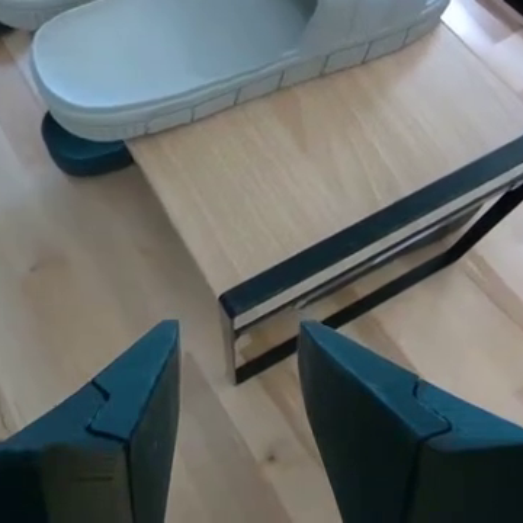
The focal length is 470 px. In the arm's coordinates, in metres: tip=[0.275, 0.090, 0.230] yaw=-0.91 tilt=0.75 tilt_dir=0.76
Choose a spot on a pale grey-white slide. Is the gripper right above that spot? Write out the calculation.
Pale grey-white slide: pixel (147, 64)
Going straight down, the gripper lands at: (255, 415)
Offset right in the image ≈ -0.048 m
Offset up in the image ≈ 0.158 m
Image right, in the arm's axes = (cos(yaw), sin(yaw)) = (cos(-0.91), sin(-0.91)) = (0.614, -0.790)
Image up, in the arm's axes = (-sin(yaw), cos(yaw)) = (0.790, 0.614)
Move = offset right × image right + offset up × image up = -0.048 × (0.614, -0.790) + 0.158 × (0.790, 0.614) = (0.095, 0.135) m
Goal = tip + move = (0.275, 0.090) + (0.095, 0.135) = (0.370, 0.225) m
Distance to move = √(0.095² + 0.135²) = 0.165 m
Lined up (within 0.02 m)? 0.165 ≥ 0.02, so no
